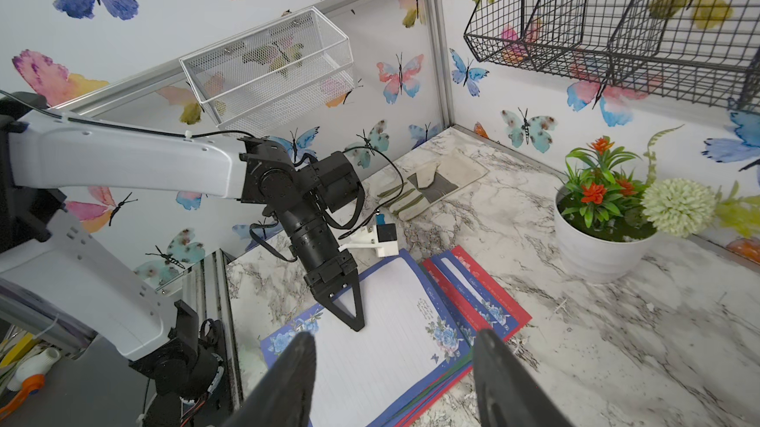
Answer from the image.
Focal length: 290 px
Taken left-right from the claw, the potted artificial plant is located 11 inches right.
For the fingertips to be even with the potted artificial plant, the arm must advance 10 inches.
